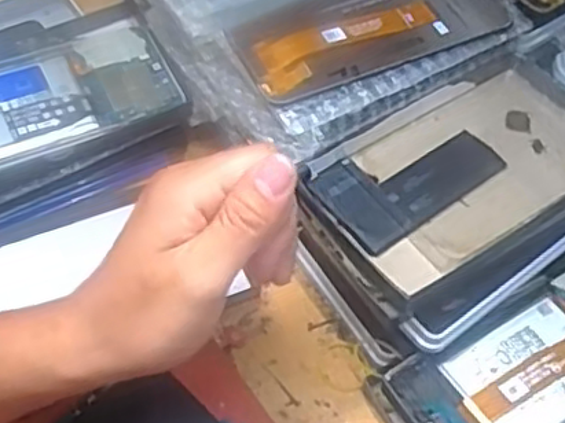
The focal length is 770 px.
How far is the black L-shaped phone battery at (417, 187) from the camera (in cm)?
43.8
